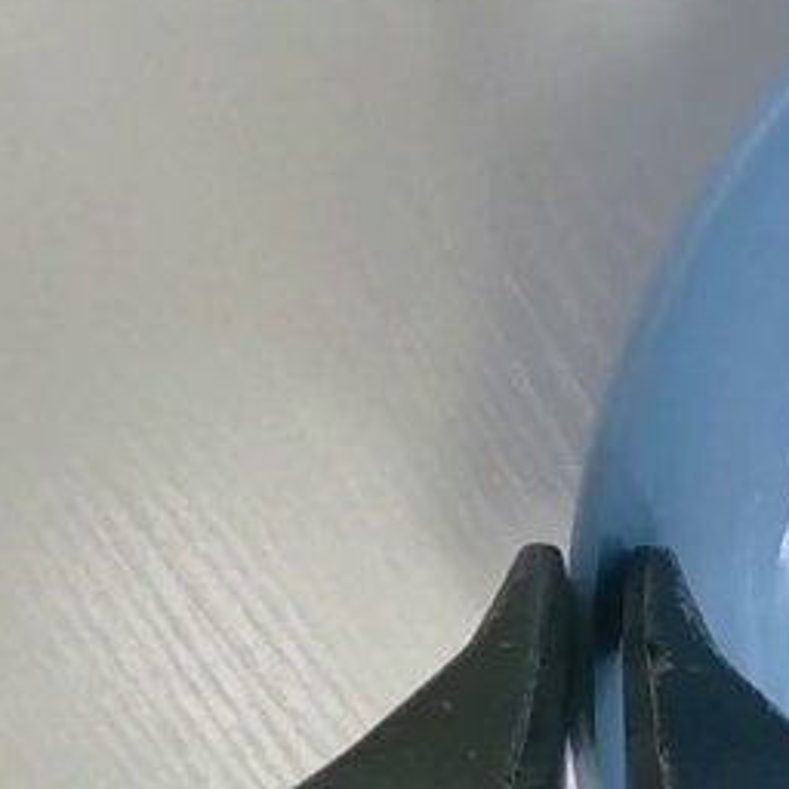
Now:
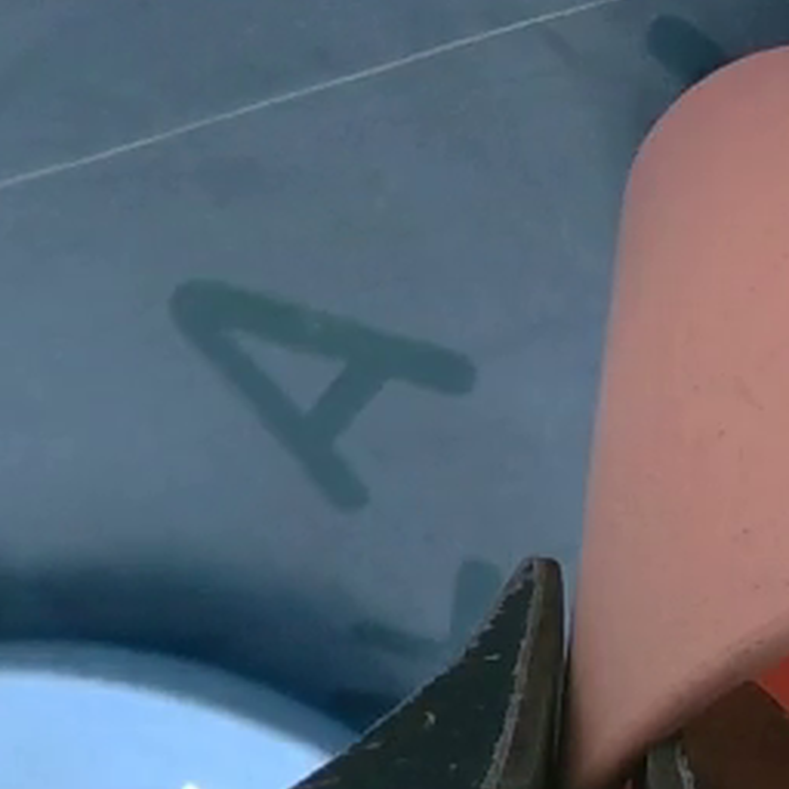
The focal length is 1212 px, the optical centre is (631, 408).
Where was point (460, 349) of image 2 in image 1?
out of view
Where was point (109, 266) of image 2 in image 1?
out of view
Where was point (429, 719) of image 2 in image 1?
on the gripper
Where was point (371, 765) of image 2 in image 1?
on the gripper
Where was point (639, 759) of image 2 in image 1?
on the gripper
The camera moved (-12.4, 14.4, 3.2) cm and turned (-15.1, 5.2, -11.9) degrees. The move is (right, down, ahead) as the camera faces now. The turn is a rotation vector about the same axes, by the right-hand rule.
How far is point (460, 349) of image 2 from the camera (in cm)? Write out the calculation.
In image 1: out of view, so can't triangulate
Depth ≈ 24.0 cm
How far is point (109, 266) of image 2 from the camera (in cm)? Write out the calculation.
In image 1: out of view, so can't triangulate
Depth ≈ 23.3 cm
